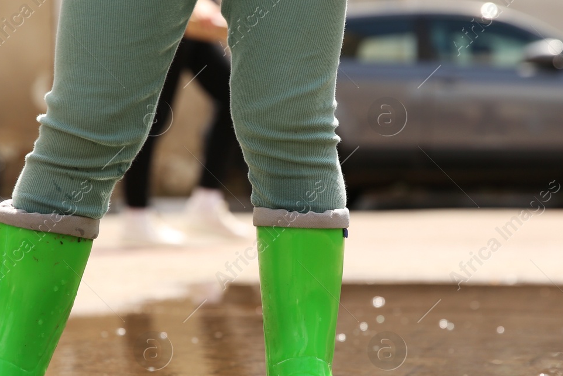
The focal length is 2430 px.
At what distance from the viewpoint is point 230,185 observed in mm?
22174

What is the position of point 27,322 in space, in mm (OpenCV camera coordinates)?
(-400, 211, 3811)

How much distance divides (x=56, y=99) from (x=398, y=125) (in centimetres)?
1362

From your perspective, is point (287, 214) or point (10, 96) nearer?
point (287, 214)

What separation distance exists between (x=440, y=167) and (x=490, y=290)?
9490 mm

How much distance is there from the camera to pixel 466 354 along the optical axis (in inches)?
213

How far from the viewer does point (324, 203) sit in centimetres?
400

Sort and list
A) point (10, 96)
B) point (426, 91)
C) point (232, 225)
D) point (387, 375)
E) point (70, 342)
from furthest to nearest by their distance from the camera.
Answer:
1. point (10, 96)
2. point (426, 91)
3. point (232, 225)
4. point (70, 342)
5. point (387, 375)

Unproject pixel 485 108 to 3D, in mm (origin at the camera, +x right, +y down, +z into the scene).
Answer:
(1449, -568, 17255)

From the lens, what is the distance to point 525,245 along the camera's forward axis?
438 inches

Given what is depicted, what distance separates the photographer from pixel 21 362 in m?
3.78

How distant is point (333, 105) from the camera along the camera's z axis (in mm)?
4078

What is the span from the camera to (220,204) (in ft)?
38.9

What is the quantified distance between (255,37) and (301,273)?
390 mm

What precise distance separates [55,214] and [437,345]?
2028 millimetres

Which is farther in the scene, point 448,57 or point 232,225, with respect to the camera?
point 448,57

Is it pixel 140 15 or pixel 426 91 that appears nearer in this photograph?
pixel 140 15

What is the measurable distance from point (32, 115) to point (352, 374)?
66.2 feet

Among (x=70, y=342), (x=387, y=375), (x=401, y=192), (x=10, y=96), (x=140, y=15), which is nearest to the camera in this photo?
(x=140, y=15)

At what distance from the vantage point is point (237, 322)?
21.2ft

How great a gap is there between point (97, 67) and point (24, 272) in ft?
1.13

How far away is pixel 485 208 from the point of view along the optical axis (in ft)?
58.1

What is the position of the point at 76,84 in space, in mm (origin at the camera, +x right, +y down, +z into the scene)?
(-321, -163, 3801)
